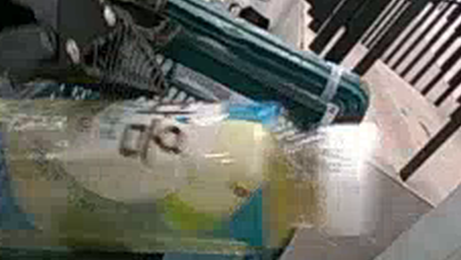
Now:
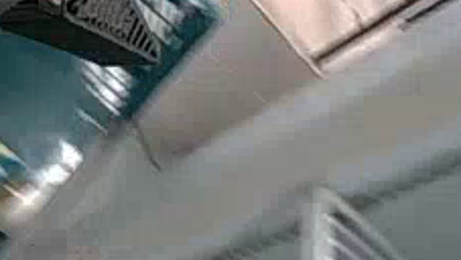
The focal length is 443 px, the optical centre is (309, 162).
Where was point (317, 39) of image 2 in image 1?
[398, 157]
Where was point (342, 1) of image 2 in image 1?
[405, 116]
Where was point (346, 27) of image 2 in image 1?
[418, 141]
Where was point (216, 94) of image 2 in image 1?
[308, 235]
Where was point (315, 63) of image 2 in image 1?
[403, 179]
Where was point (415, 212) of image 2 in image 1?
out of view
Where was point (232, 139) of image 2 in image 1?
out of view
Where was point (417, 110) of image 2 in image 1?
out of view
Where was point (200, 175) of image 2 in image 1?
out of view
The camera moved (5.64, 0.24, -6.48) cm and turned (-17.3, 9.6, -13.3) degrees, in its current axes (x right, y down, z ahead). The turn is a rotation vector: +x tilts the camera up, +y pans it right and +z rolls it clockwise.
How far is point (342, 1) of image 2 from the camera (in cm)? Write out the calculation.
Match in image 1: (405, 116)
Lens distortion: small
With the camera's turn undone = (405, 116) rotated by (17.3, -9.6, 13.3) degrees = (358, -7)
Disparity in x = 358 - 342 = 16 px
Pixels from centre = 358 - 309 = 49 px
Depth = (focal length × move right - pixels from centre × move ahead) / disparity = (443 × 5.64 - 49 × (-6.48)) / 16 = (2498.52 - (-317.52)) / 16 = 2816.04 / 16 = 176.0 cm
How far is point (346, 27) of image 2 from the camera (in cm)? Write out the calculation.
Match in image 1: (418, 141)
Lens distortion: small
With the camera's turn undone = (418, 141) rotated by (17.3, -9.6, 13.3) degrees = (363, 23)
Disparity in x = 363 - 346 = 17 px
Pixels from centre = 363 - 309 = 54 px
Depth = (focal length × move right - pixels from centre × move ahead) / disparity = (443 × 5.64 - 54 × (-6.48)) / 17 = (2498.52 - (-349.92)) / 17 = 2848.44 / 17 = 167.6 cm
